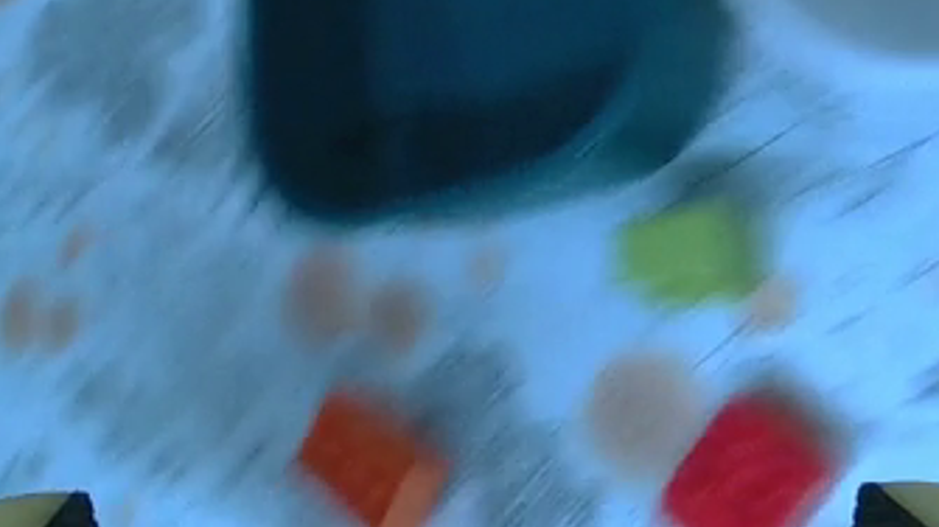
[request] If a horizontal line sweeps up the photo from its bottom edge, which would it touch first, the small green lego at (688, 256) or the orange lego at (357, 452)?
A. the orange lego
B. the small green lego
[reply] A.
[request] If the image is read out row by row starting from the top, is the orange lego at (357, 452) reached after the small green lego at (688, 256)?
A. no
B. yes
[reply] B.
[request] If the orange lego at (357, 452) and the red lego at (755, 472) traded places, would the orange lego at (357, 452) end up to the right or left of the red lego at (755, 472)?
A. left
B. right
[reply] B.
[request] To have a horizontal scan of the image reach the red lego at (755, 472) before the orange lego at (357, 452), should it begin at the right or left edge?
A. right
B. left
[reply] A.
